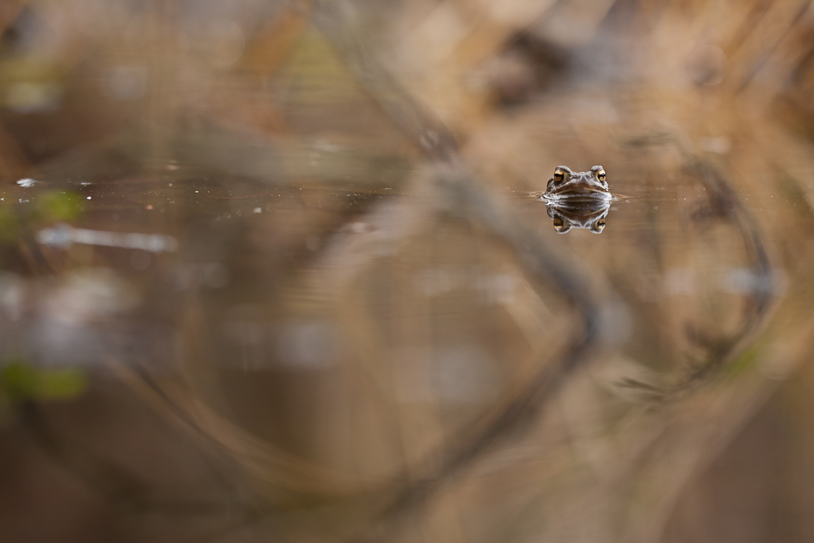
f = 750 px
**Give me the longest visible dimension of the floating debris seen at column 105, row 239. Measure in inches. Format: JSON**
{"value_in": 1.9}

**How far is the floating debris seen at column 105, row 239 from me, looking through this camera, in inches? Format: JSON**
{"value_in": 9.9}

